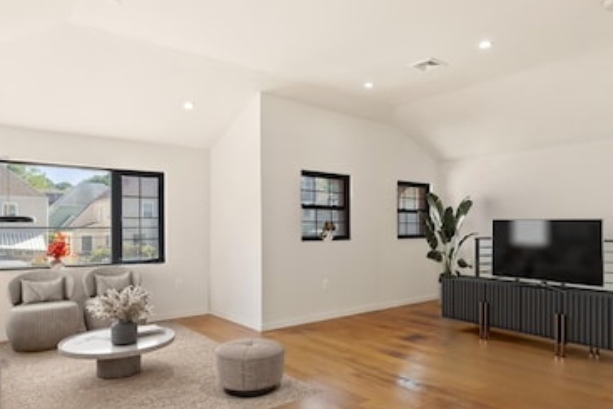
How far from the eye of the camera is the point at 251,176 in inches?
230

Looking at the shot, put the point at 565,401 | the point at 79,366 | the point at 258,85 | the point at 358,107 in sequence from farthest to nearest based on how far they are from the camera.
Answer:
the point at 358,107, the point at 258,85, the point at 79,366, the point at 565,401

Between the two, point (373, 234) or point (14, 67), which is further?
point (373, 234)

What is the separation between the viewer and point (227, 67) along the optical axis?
5.00m

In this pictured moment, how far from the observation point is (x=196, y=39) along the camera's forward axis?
167 inches

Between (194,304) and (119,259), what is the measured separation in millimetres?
1233

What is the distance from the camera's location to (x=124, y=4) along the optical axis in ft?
11.8

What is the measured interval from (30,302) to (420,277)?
223 inches

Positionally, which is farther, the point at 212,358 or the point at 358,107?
the point at 358,107

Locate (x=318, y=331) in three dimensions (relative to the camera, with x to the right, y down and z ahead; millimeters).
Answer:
(157, 1615, 5557)

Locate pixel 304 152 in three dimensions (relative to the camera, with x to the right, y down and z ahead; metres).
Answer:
(-0.01, -0.70, 6.12)

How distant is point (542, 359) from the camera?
4377mm

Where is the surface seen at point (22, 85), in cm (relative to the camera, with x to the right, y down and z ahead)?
(-291, -121, 473)

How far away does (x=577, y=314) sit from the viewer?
4.50 m

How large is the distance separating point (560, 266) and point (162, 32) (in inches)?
192

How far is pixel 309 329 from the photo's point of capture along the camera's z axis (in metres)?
5.64

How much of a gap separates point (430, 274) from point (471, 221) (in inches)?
46.6

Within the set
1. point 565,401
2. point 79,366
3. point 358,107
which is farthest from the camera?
point 358,107

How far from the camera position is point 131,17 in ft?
12.6

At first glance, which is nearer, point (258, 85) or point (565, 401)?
point (565, 401)

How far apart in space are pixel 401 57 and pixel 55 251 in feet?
15.2

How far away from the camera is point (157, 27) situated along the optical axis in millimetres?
4009

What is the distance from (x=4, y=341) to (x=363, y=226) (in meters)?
4.80
